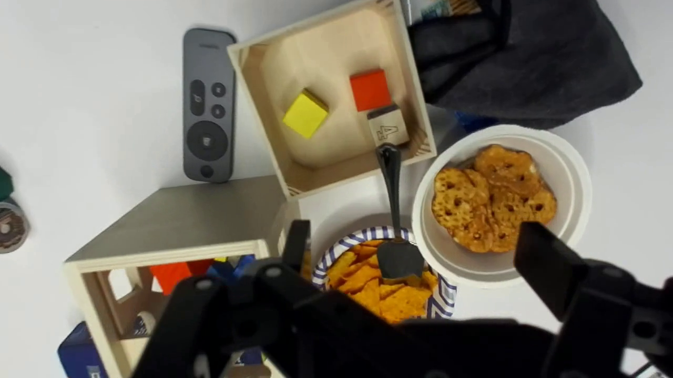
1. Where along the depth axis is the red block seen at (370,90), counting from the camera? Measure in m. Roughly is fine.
Approx. 0.33 meters.
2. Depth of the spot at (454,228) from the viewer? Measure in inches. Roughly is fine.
Approx. 15 inches.
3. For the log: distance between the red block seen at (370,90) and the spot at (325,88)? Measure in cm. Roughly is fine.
Approx. 5 centimeters.
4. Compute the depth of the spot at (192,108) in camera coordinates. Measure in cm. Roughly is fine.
Approx. 36 centimeters.
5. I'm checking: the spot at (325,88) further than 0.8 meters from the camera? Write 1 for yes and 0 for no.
0
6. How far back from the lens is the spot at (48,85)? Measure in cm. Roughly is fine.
Approx. 36 centimeters.
